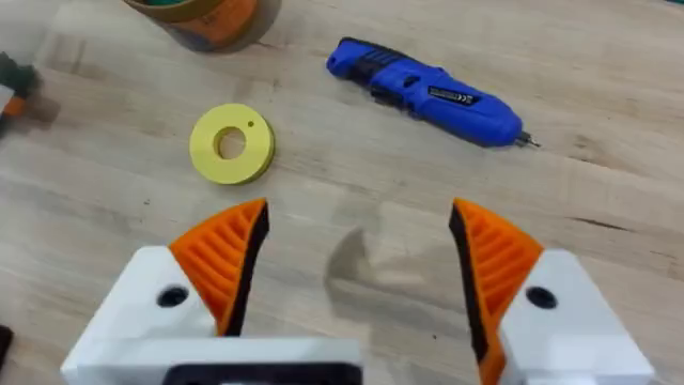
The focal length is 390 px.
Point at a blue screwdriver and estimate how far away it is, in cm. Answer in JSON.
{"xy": [412, 86], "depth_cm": 39.6}
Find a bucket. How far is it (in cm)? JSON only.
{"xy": [205, 22], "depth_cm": 39.7}
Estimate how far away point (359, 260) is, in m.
0.411
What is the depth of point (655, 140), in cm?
40.8
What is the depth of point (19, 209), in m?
0.449
